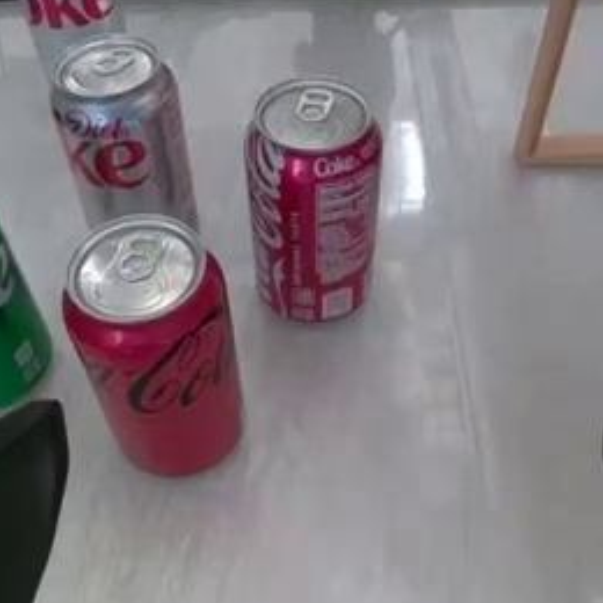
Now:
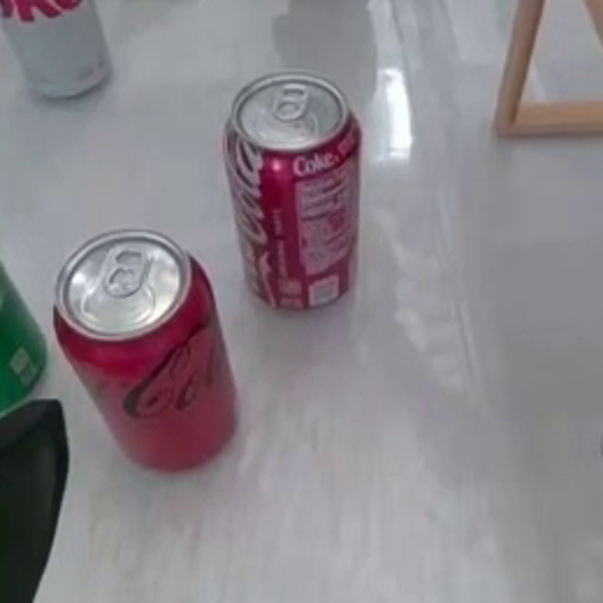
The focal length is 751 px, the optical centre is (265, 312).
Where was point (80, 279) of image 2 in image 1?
[92, 263]
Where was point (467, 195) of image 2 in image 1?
[485, 220]
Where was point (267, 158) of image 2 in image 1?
[289, 158]
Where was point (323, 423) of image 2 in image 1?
[330, 436]
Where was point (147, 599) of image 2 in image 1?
out of view
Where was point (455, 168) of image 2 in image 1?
[474, 193]
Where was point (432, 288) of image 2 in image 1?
[447, 308]
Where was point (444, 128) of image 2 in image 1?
[463, 155]
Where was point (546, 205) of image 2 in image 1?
[564, 233]
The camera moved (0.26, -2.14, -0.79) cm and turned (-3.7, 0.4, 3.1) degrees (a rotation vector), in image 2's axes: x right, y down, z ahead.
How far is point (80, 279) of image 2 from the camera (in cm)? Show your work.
In image 1: (92, 263)
Lens distortion: small
Corrected for the turn = (92, 263) rotated by (3.7, -0.4, -3.1) degrees = (82, 224)
Shift in y = 224 - 279 = -55 px
Pixels from centre = 224 - 312 = -88 px
Depth = (focal length * move down - pixels from centre * move ahead) / shift = (751 * (-2.14) - (-88) * (-0.79)) / (-55) = (-1607.14 - 69.52) / (-55) = -1676.66 / (-55) = 30.5 cm
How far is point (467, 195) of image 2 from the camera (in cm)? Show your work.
In image 1: (485, 220)
Lens distortion: small
Corrected for the turn = (485, 220) rotated by (3.7, -0.4, -3.1) degrees = (475, 159)
Shift in y = 159 - 195 = -36 px
Pixels from centre = 159 - 312 = -153 px
Depth = (focal length * move down - pixels from centre * move ahead) / shift = (751 * (-2.14) - (-153) * (-0.79)) / (-36) = (-1607.14 - 120.87) / (-36) = -1728.01 / (-36) = 48.0 cm
